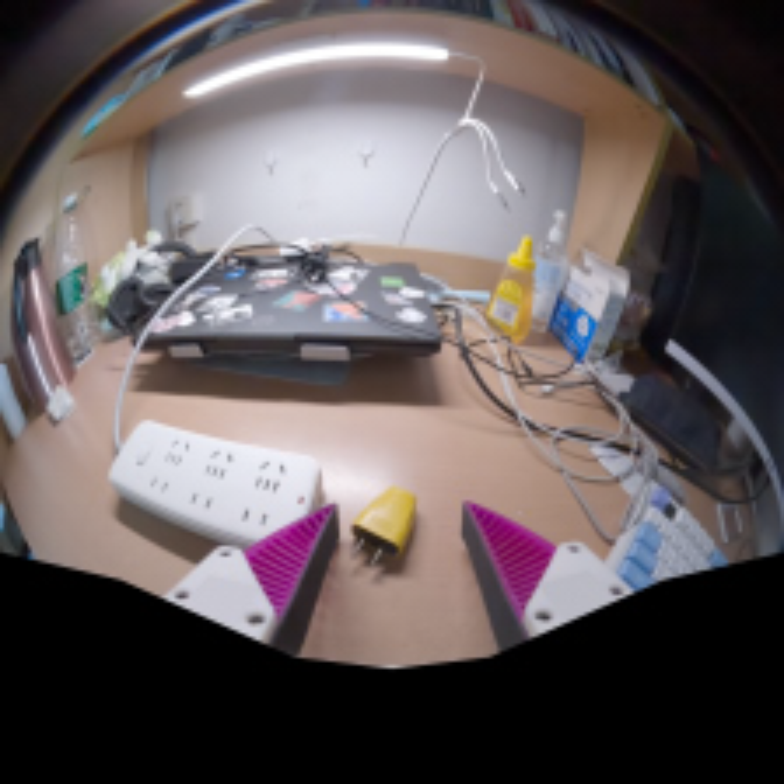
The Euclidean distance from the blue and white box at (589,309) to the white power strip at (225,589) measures 19 inches.
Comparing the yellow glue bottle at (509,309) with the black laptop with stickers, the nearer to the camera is the black laptop with stickers.
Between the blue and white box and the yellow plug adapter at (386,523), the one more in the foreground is the yellow plug adapter.
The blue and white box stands 6 inches high.
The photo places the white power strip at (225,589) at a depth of 3 inches.
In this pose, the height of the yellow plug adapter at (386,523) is 1 inch.
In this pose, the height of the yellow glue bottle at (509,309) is 5 inches.
